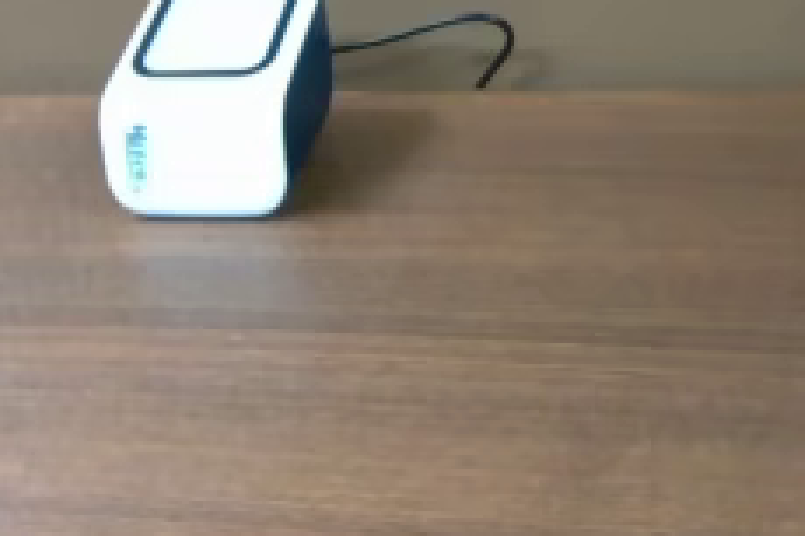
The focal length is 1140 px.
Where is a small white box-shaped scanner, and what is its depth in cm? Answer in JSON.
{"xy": [215, 96], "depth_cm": 51.2}
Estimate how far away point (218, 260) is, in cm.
49.6
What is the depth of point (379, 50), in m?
0.657
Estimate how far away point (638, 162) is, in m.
0.550
